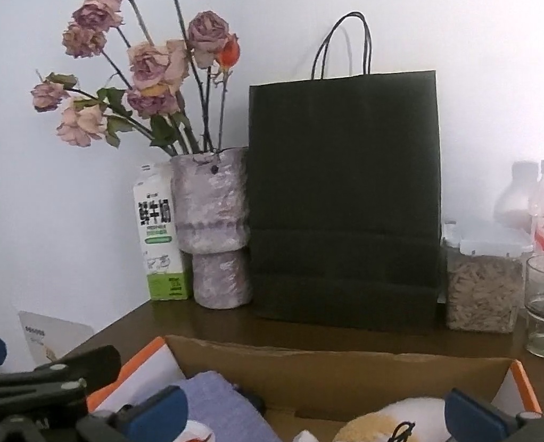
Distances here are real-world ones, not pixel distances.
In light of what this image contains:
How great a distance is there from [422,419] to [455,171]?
38.9cm

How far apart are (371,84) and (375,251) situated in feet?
0.68

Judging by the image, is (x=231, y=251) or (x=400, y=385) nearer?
(x=400, y=385)

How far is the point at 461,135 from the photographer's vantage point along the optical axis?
0.51 metres

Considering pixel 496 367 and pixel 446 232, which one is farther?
pixel 446 232

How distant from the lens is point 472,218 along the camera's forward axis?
0.53 m

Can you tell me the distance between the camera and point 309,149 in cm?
50.0

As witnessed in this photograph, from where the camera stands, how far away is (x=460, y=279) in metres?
0.44

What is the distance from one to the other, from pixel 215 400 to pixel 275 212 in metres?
0.28

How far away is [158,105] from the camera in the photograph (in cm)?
48.6

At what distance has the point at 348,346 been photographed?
465mm

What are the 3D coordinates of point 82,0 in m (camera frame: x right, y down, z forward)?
(-0.447, -0.535, 0.746)

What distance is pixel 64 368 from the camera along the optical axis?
136 millimetres

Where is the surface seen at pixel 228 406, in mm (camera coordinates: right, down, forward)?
(-40, 152, 304)

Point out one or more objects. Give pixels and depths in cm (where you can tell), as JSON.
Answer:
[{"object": "folded lavender towel", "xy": [236, 423], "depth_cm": 28.8}, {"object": "fuzzy yellow-white plush toy", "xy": [402, 418]}, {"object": "cardboard box", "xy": [344, 375], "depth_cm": 31.2}]

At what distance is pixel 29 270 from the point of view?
3.382 feet

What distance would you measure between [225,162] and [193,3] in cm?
33.9

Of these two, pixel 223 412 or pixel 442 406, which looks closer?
pixel 442 406
